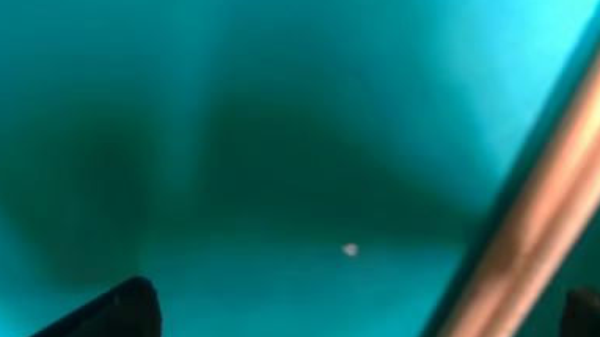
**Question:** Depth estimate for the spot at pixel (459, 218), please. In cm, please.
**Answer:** I'd estimate 10.5 centimeters.

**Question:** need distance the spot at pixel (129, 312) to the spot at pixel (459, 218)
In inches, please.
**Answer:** I get 2.5 inches.

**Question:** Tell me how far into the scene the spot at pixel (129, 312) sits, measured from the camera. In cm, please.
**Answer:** Its depth is about 9.0 centimeters.

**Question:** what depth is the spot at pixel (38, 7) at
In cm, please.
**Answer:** Looks like 8.4 centimeters.

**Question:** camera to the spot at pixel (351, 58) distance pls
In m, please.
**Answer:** Roughly 0.087 meters from the viewpoint.

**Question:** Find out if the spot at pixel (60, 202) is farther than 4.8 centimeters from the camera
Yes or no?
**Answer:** yes

